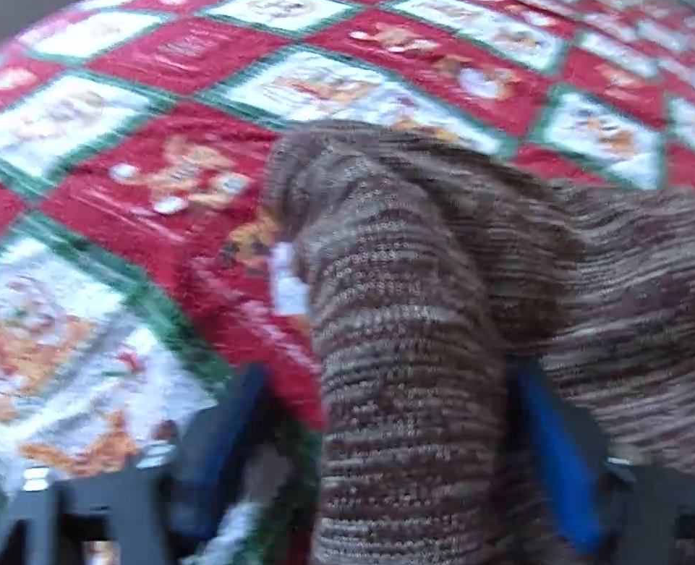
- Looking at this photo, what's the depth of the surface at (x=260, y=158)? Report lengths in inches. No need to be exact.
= 7
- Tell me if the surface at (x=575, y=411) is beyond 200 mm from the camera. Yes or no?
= no
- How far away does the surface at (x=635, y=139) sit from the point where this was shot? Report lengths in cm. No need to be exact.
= 23
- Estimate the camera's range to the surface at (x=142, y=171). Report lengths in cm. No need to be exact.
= 16
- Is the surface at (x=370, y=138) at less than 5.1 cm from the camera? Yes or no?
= no
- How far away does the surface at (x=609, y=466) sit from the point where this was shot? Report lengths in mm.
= 65
